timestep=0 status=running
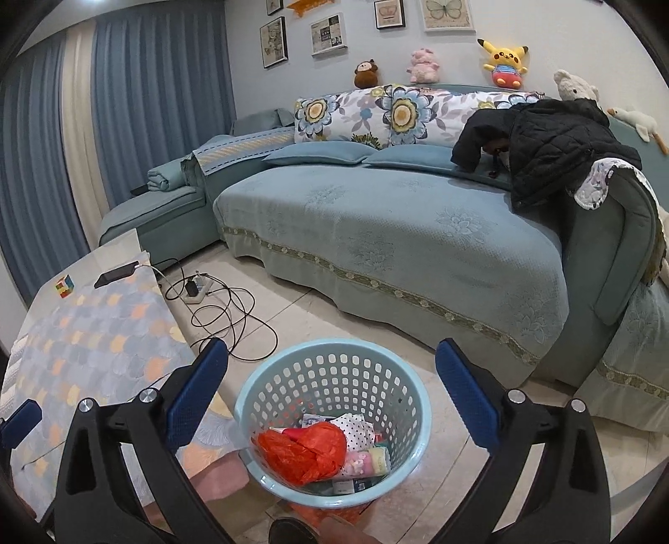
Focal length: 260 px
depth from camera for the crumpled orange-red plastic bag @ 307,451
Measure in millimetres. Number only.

296

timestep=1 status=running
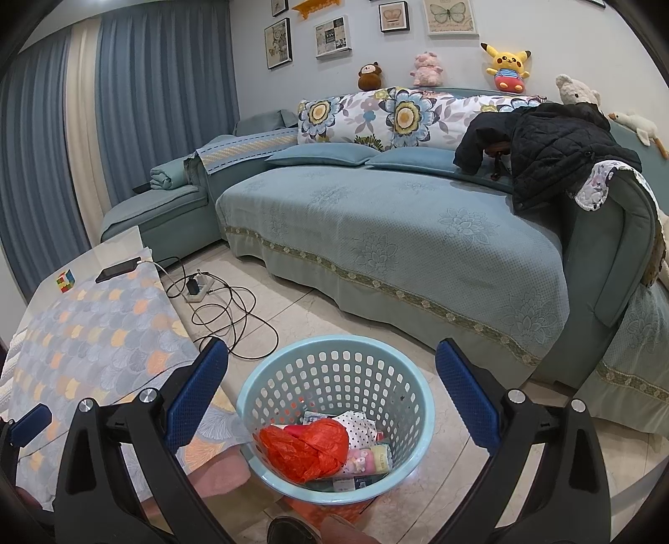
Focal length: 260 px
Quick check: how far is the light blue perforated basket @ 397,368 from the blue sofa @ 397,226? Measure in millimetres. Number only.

368

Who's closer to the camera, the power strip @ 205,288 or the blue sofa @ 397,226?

blue sofa

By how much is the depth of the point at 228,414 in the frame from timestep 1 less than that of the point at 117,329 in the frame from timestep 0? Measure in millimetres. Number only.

124

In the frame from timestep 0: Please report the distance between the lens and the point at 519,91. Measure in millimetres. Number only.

698

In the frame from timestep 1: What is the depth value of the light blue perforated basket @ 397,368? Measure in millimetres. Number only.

367

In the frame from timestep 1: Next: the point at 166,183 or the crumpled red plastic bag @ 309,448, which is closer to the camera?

crumpled red plastic bag @ 309,448

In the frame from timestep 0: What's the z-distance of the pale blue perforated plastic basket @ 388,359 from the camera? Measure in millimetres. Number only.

369

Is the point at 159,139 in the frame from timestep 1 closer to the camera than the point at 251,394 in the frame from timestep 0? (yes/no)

no

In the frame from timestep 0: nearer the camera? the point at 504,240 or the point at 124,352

point at 124,352

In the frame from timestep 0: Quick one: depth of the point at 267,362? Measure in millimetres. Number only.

374

